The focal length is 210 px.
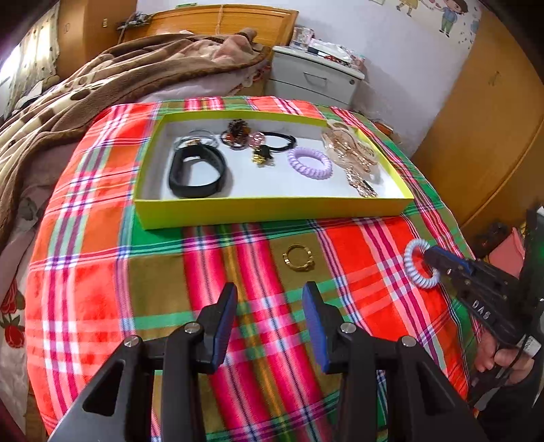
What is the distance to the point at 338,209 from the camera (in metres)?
0.179

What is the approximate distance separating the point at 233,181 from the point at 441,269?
0.229 meters

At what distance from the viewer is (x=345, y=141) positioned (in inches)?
8.94

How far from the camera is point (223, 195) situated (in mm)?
179

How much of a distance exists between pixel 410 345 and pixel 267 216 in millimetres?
132

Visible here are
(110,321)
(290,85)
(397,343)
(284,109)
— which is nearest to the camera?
(397,343)

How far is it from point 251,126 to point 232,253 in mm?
177

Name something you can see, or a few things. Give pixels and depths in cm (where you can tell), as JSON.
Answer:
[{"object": "black elastic", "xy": [279, 141], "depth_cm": 24.8}, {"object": "small gold ring", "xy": [298, 257]}, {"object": "purple spiral tie", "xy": [309, 163]}, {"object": "black band", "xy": [199, 172]}]

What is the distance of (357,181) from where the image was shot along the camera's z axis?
232 mm

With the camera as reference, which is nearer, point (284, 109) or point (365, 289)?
point (365, 289)

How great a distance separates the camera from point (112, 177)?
16.7 cm

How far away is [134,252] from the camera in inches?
5.16

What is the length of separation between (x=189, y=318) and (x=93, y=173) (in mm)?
193

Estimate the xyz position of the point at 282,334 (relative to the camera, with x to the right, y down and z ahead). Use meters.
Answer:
(0.009, 0.066, 0.126)

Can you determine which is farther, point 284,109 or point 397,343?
point 284,109

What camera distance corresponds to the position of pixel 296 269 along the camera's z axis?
156 mm

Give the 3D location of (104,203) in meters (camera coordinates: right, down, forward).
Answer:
(-0.154, -0.029, 0.149)

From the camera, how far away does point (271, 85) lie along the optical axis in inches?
29.87
